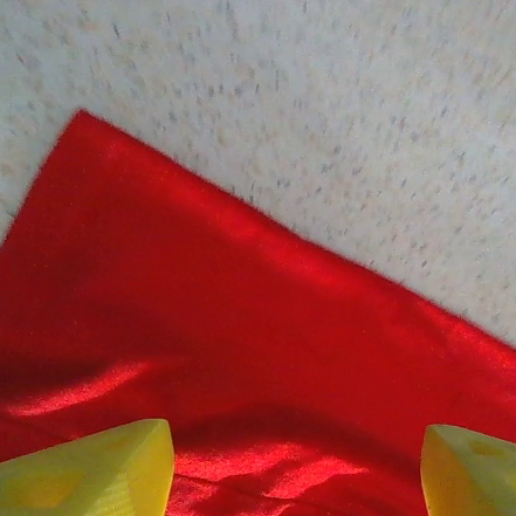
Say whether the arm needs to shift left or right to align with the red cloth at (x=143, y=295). left
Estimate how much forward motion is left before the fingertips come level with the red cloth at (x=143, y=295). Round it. 9 cm
